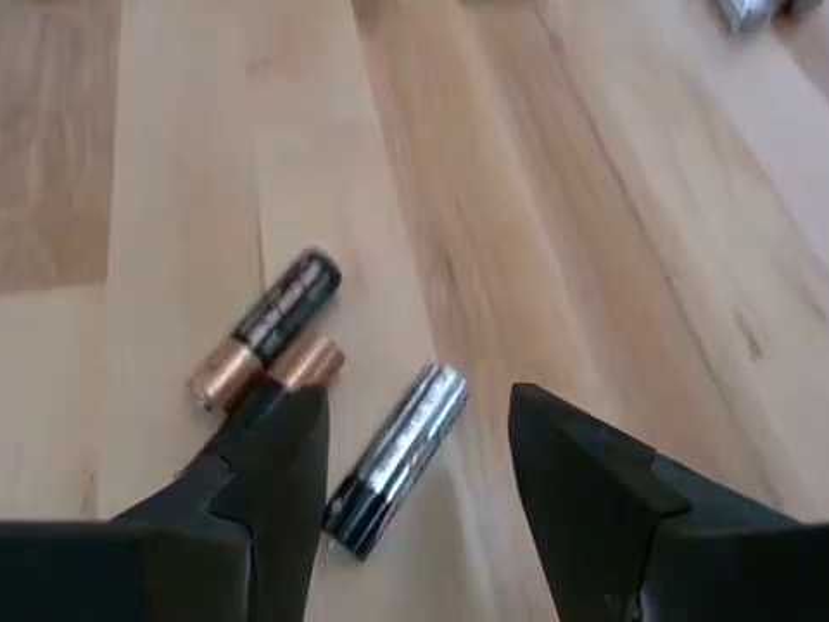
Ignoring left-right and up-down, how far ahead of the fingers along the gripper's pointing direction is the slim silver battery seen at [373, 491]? about 0.6cm
